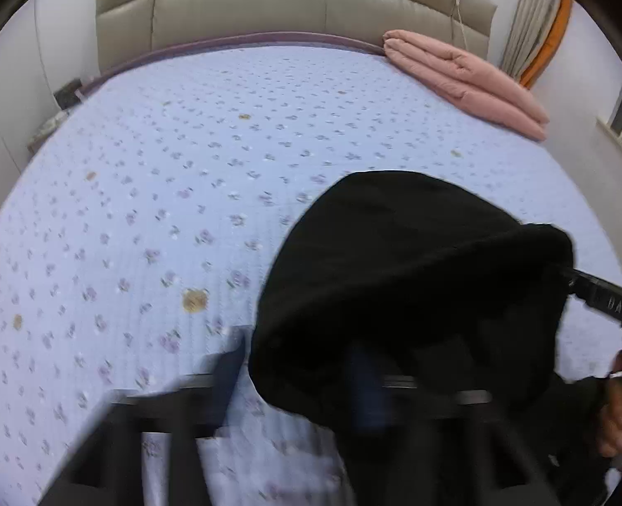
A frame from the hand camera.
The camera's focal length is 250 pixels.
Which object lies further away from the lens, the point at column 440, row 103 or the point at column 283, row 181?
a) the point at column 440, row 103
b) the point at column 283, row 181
a) the point at column 440, row 103
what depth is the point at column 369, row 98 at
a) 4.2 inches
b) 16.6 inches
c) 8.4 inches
b) 16.6 inches
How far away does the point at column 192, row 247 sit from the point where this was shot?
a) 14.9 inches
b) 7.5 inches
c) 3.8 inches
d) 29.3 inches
b) 7.5 inches
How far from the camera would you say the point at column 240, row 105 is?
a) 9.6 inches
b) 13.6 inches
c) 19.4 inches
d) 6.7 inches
b) 13.6 inches
